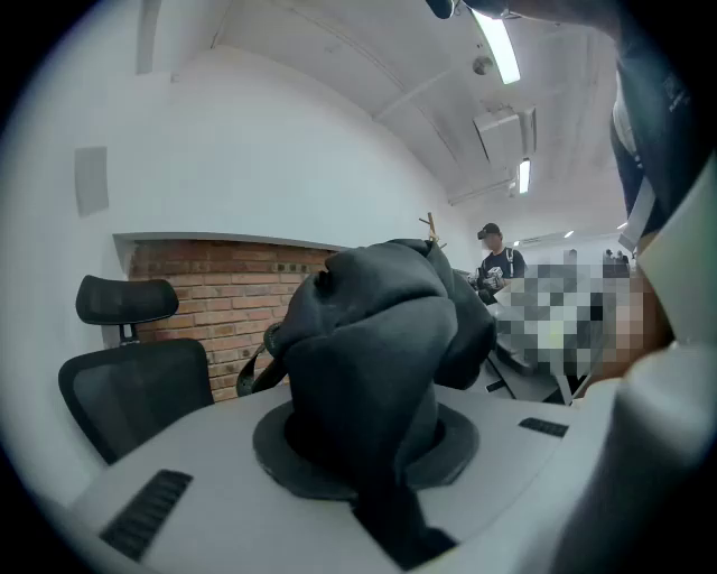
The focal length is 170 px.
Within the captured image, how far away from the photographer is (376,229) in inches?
46.90

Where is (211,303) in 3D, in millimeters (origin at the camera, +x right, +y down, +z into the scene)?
(-650, 67, 598)

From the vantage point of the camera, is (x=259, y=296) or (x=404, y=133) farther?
(x=404, y=133)

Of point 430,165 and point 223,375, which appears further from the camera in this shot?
point 430,165

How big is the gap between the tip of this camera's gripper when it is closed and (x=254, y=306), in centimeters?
80.7

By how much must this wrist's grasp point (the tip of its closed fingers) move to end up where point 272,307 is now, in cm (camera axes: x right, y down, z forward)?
(-44.7, 4.6, 68.5)

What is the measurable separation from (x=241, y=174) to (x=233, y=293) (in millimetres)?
541

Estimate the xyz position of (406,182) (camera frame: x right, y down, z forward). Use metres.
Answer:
(0.510, -1.171, 1.655)

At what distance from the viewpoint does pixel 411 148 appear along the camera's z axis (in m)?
2.045

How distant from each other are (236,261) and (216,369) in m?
0.501

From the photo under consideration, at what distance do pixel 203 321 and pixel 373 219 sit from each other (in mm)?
1174

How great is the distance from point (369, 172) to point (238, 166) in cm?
98.0

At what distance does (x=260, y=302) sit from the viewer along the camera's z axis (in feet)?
2.479

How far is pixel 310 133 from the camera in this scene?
84.8 centimetres

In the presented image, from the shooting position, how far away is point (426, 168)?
2289 millimetres

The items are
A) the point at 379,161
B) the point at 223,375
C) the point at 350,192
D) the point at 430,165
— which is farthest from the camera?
the point at 430,165

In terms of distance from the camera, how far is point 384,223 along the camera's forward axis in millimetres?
1269

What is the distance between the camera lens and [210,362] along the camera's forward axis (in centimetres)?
55.6

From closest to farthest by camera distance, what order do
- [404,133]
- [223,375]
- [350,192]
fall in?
[223,375]
[350,192]
[404,133]

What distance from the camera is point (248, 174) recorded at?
597 millimetres

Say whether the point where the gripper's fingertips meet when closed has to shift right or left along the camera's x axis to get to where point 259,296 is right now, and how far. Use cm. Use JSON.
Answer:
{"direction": "left", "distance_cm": 49.9}

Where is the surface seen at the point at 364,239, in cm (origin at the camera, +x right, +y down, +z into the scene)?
(3.2, -32.3, 109.1)

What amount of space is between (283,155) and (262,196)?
304mm

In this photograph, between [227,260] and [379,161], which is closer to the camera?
[227,260]

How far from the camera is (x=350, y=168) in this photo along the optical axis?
1.060 m

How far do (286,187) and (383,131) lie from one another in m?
1.656

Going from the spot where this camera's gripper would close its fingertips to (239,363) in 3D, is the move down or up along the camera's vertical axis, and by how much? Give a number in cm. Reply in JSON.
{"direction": "down", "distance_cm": 29.6}
